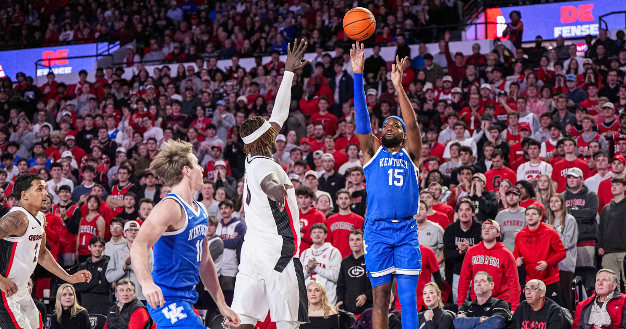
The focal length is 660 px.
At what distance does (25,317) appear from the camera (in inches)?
277

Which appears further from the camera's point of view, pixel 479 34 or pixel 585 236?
pixel 479 34

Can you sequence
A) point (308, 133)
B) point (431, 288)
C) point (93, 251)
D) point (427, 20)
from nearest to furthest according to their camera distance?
point (431, 288), point (93, 251), point (308, 133), point (427, 20)

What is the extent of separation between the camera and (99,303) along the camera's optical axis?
471 inches

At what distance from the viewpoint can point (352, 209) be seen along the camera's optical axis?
39.4ft

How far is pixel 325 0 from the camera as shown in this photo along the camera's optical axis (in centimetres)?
2161

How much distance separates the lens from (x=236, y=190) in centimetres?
1338

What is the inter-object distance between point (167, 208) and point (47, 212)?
384 inches

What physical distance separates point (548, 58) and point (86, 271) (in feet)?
42.2

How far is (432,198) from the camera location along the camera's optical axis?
11359 mm

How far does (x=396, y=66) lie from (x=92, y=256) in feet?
25.3

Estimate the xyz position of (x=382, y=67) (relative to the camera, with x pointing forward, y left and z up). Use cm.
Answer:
(1706, -181, 253)

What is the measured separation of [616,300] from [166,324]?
6606 mm

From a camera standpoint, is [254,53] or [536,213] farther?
[254,53]

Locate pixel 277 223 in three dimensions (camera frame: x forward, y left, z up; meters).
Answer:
(6.15, 0.34, -0.55)

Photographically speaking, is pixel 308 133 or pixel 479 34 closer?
pixel 308 133

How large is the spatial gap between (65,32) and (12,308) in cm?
2034

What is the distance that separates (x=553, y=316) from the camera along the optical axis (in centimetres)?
910

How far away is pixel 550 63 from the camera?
1644cm

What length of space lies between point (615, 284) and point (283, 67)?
39.8 feet

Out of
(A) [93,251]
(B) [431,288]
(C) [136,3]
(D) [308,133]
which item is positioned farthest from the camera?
(C) [136,3]

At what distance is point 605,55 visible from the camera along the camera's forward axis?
615 inches

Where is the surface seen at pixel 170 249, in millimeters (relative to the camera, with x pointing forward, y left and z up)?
(4832, 1048, -629)
